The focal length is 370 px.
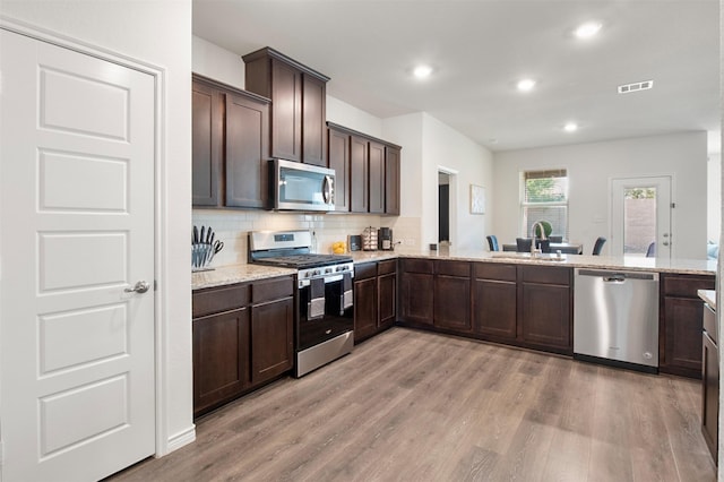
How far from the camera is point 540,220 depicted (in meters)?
7.66

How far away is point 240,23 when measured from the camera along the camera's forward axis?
2.81m

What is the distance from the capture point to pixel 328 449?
2.04 m

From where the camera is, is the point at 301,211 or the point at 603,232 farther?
the point at 603,232

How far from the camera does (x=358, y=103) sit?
15.4 feet

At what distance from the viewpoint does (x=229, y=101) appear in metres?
2.84

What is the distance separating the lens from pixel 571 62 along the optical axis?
352 cm

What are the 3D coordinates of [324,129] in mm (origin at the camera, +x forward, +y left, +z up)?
(3832, 388, 1141)

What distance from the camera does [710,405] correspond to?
1.91 m

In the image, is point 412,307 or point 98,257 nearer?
point 98,257

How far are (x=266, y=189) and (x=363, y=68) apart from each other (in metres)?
1.57

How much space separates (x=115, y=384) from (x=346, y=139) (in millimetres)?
3141

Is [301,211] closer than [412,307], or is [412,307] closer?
[301,211]

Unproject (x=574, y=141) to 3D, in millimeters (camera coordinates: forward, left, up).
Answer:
(6996, -3964, 1850)

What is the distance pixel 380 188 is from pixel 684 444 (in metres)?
3.60

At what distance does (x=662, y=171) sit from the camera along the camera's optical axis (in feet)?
21.1

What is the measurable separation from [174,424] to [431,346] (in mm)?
2434

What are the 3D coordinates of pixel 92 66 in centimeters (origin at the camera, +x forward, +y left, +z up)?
(173, 125, 81)

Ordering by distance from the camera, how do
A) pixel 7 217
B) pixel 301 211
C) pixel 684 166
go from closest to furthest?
pixel 7 217 → pixel 301 211 → pixel 684 166

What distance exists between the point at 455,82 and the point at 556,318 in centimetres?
261

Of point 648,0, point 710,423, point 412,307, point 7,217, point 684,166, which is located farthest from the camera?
point 684,166

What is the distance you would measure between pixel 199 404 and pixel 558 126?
6.08 meters

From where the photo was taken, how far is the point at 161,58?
6.47 ft
